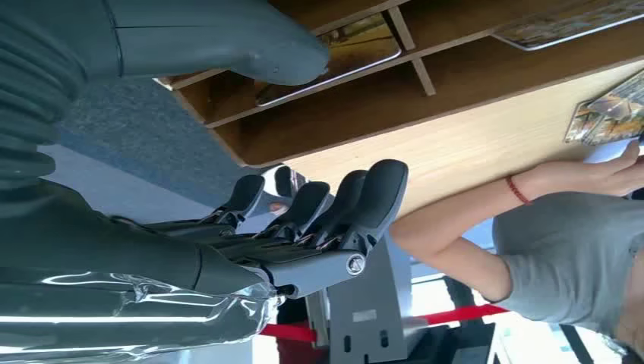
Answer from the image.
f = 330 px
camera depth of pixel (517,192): 19.7 inches.
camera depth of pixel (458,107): 6.8 inches.
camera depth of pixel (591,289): 20.8 inches.
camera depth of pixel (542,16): 5.7 inches.
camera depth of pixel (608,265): 20.9 inches.
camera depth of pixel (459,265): 20.5 inches.
